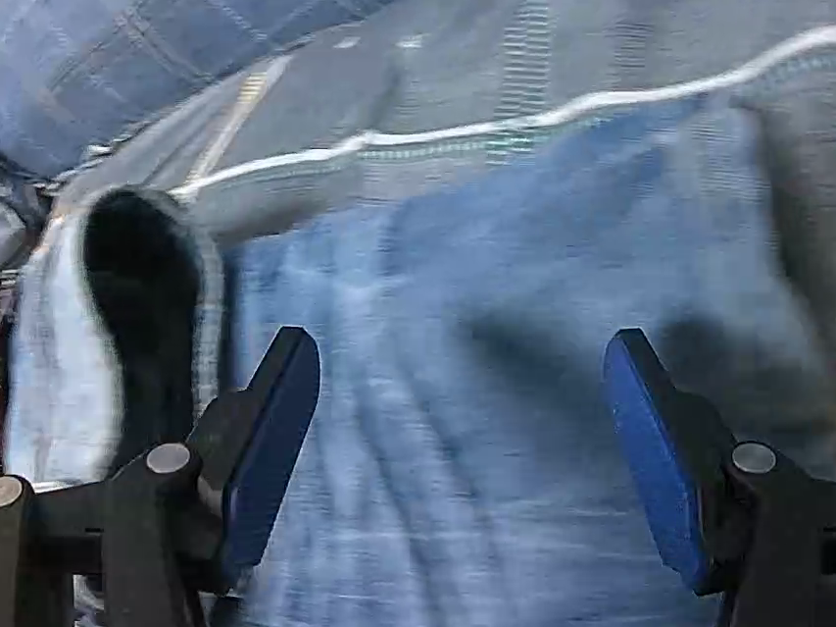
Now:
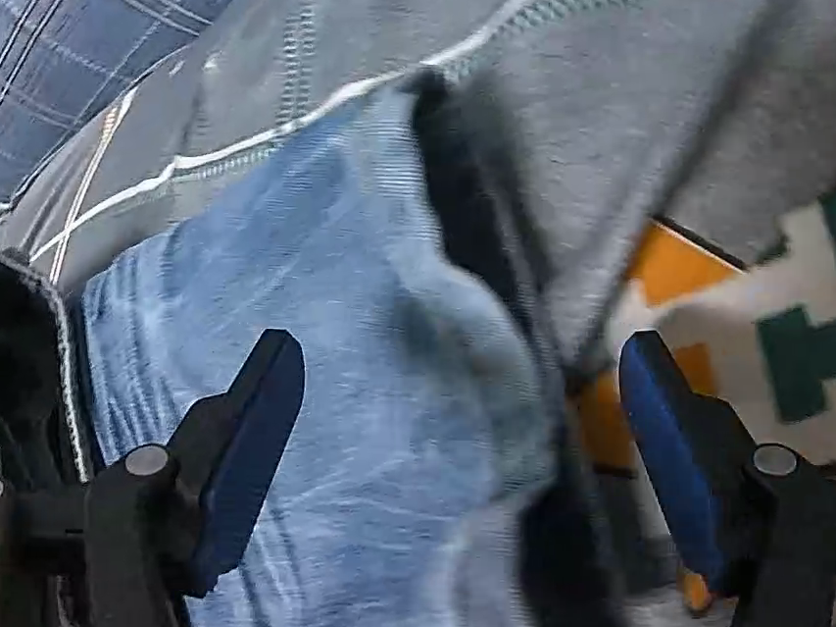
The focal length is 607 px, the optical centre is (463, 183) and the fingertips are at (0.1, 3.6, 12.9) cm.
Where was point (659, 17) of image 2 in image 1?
out of view
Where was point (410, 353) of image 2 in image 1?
[686, 362]
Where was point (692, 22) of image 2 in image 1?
out of view
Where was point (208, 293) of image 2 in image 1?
[457, 277]
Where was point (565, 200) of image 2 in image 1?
out of view
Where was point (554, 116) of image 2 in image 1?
[829, 160]
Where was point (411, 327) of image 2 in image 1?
[700, 335]
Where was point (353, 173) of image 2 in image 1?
[680, 172]
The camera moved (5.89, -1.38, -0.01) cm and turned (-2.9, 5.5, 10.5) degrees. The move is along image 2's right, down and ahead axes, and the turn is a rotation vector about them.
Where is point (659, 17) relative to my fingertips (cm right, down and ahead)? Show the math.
In image 1: out of view, so can't triangulate
Depth ≈ 14.7 cm
Right of the camera ≈ 5.1 cm
Down from the camera ≈ -4.3 cm
Offset = (right, down, depth) - fingertips = (5.1, -4.3, 14.7) - (0.1, 3.6, 12.9) = (5.0, -7.9, 1.8) cm
Between the fingers? no
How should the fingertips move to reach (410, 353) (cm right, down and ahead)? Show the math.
In image 1: (686, 362)
Lens distortion: too large to triangulate
Depth ≈ 13.9 cm
Right of the camera = (x - centre x) · depth / focal length = (410 - 463) · 13.9 / 607 = -1.2 cm
Down from the camera = (y - centre y) · depth / focal length = (353 - 183) · 13.9 / 607 = 3.9 cm
Offset = (right, down, depth) - fingertips = (-1.2, 3.9, 13.9) - (0.1, 3.6, 12.9) = (-1.3, 0.3, 1.0) cm
Between the fingers? maybe
